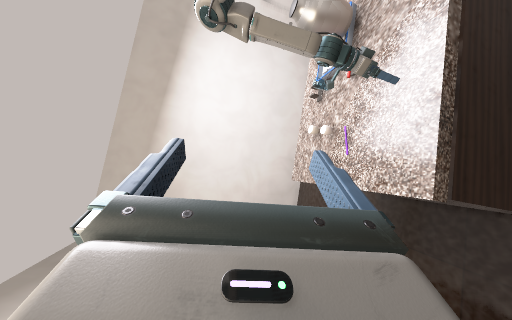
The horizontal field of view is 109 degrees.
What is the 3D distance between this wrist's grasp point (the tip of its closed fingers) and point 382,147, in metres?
0.759

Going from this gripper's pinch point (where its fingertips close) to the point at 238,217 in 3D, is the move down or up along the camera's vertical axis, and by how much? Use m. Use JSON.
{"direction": "down", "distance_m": 0.027}

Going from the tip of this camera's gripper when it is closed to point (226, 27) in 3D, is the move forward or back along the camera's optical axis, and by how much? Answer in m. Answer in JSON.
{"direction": "forward", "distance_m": 0.395}

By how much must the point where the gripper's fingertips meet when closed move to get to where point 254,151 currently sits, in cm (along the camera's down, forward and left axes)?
(-12.4, 264.9, 1.7)

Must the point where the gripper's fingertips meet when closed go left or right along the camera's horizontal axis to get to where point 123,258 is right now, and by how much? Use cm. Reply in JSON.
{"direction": "left", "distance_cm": 3.1}

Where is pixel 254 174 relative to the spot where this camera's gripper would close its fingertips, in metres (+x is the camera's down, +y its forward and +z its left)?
(0.224, 2.633, 0.017)

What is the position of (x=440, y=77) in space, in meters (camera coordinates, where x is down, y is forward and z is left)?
(-0.259, 0.581, -0.578)

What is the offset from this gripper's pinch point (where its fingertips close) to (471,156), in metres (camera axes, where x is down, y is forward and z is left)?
(-0.006, 0.416, -0.679)

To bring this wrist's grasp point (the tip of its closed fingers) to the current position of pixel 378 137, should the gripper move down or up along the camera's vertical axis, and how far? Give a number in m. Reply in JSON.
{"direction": "up", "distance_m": 0.087}

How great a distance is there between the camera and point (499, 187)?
61.0cm

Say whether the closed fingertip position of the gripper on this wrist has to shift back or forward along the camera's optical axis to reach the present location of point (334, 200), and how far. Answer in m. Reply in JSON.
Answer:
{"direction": "back", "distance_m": 0.044}

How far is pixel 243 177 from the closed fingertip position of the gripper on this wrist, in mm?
2607

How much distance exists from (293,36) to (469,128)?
2.038 feet

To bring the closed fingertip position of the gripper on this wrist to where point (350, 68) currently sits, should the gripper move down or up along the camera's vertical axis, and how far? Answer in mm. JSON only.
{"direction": "up", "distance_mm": 277}

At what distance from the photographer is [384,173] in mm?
702

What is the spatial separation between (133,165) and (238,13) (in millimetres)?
2454

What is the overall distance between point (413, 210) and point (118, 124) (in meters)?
3.171

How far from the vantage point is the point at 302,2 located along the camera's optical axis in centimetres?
95.2

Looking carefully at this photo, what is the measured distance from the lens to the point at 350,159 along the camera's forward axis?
881 mm

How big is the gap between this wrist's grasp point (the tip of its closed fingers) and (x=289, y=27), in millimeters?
534
